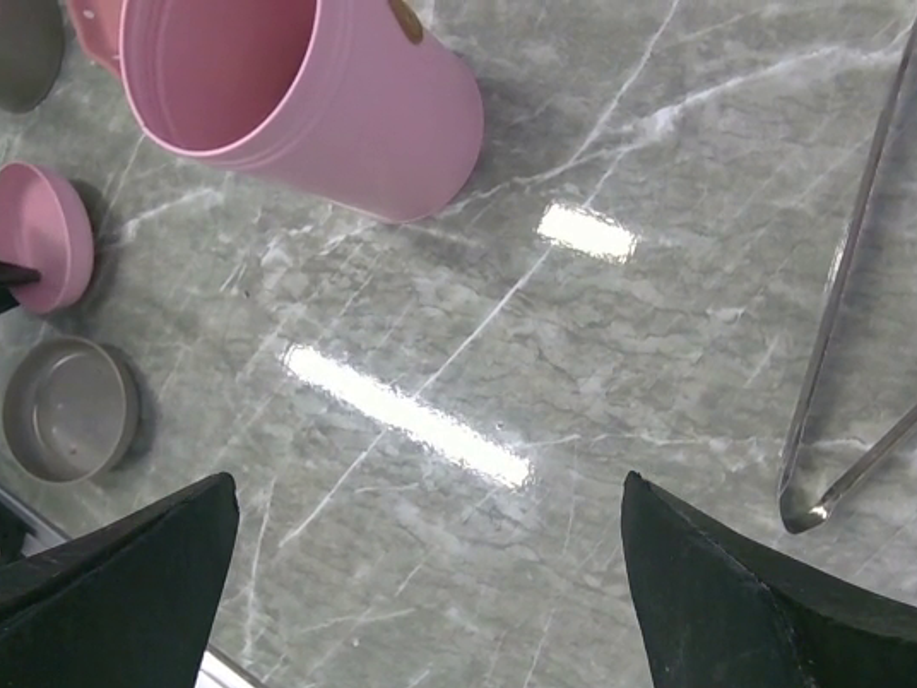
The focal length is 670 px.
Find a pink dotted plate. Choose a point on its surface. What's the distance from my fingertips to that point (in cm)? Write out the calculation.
Where the fingertips would meet: pixel (425, 490), depth ≈ 14.9 cm
Pink dotted plate: pixel (38, 223), depth ≈ 53.0 cm
Ahead = object depth − fingertip depth = 53.0 − 14.9 = 38.1 cm
Right of the fingertips ≈ -32.2 cm
Down from the fingertips ≈ -16.5 cm
Distance = √(ahead² + right² + down²) = √(38.1² + (-32.2)² + (-16.5)²) = 52.5 cm
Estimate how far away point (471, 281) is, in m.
0.392
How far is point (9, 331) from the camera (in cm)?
57.3
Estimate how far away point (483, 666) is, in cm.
40.9
